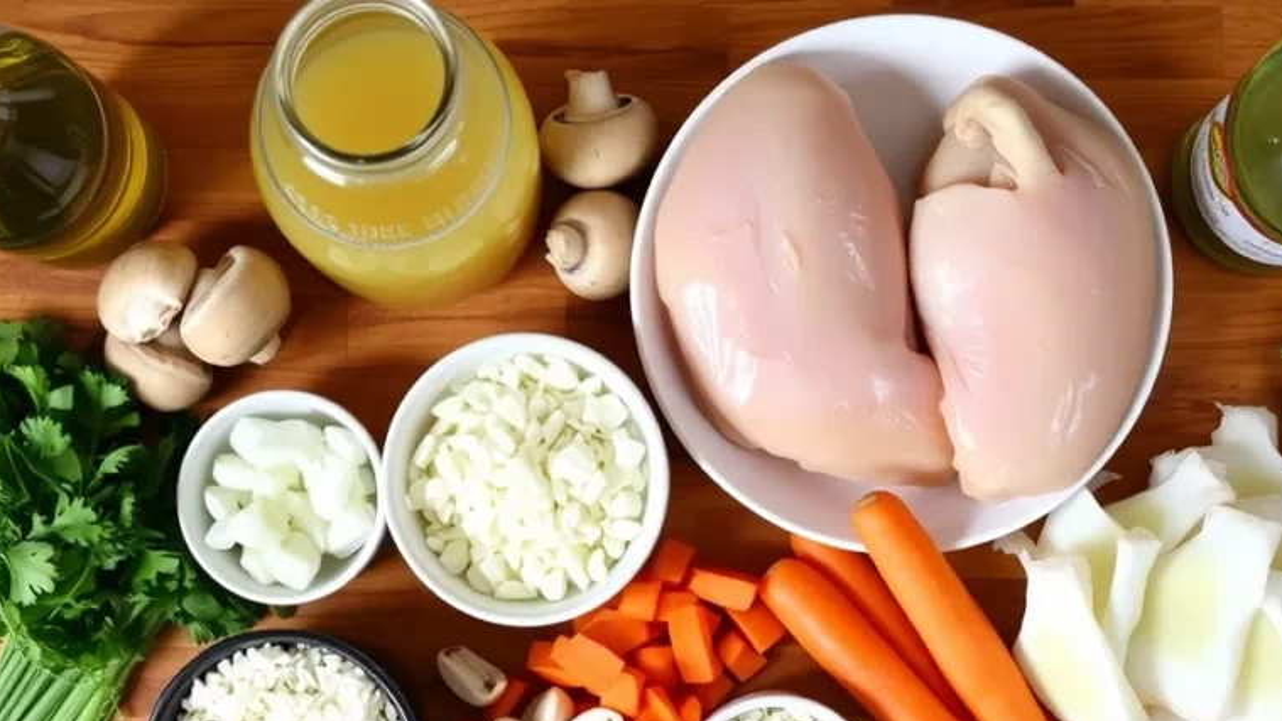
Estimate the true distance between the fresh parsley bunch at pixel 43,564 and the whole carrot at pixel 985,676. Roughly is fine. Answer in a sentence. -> distance from the fresh parsley bunch at pixel 43,564 to the whole carrot at pixel 985,676 is roughly 43 centimeters
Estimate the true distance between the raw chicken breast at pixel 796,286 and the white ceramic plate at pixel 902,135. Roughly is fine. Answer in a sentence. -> distance from the raw chicken breast at pixel 796,286 to the white ceramic plate at pixel 902,135 is roughly 14 centimeters
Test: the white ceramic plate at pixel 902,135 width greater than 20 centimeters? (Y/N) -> Y
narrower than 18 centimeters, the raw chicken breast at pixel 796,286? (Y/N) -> Y
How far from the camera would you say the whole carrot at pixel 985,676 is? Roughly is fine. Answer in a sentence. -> The whole carrot at pixel 985,676 lies at roughly 83 centimeters from the camera.
